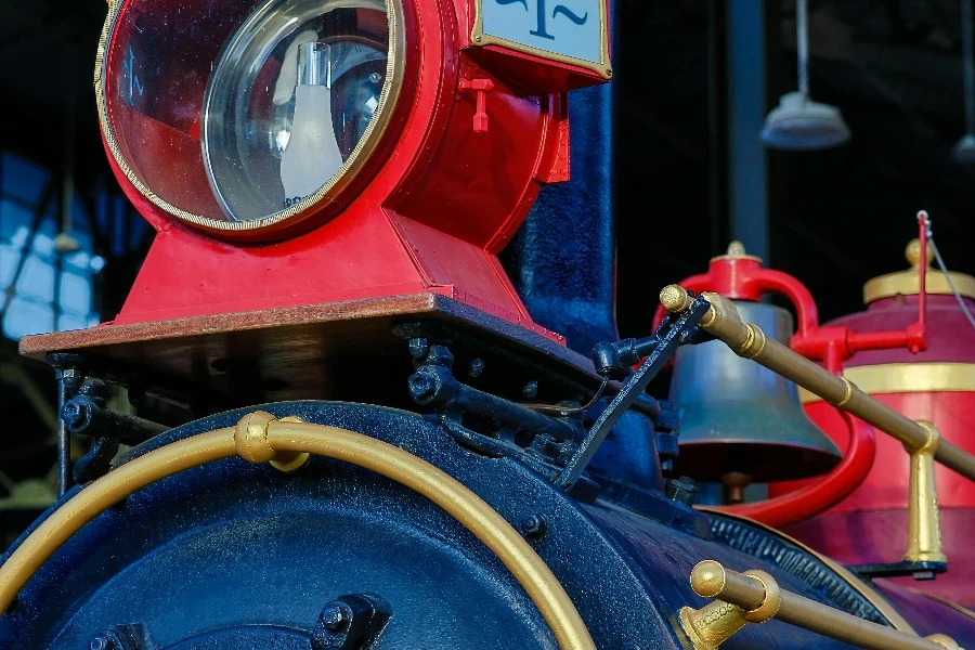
the brass fitting at column 924, row 503 z distance from camera (feet) = 16
longest side of the brass fitting at column 924, row 503 (feet) = 1
